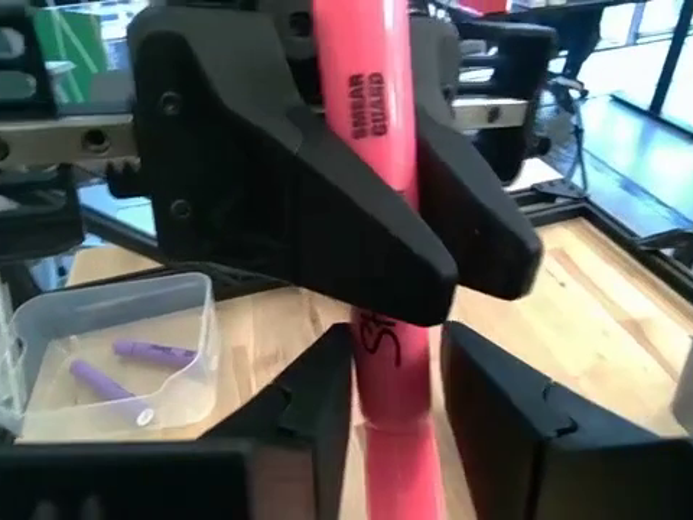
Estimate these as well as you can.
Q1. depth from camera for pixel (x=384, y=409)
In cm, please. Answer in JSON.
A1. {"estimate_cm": 9.5}

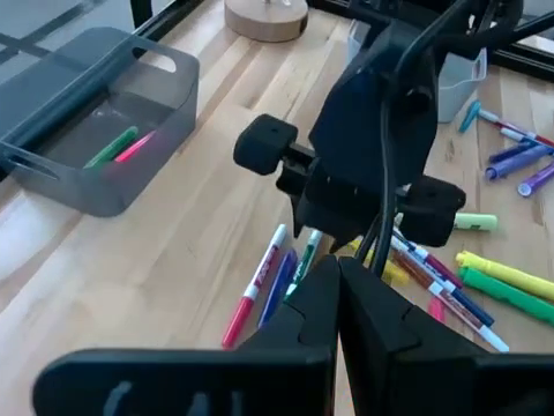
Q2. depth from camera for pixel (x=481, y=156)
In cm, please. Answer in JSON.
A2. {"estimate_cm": 50.0}

